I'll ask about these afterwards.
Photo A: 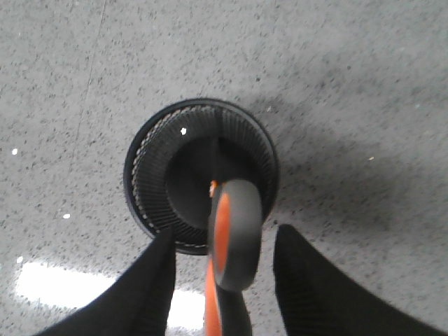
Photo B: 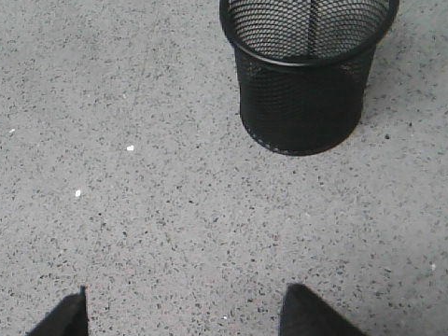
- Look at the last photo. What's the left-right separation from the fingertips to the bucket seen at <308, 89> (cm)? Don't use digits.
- Seven centimetres right.
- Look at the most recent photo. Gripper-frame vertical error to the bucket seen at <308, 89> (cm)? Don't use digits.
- Four centimetres up.
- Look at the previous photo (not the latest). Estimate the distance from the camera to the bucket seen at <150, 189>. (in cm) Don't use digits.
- Twenty-four centimetres.
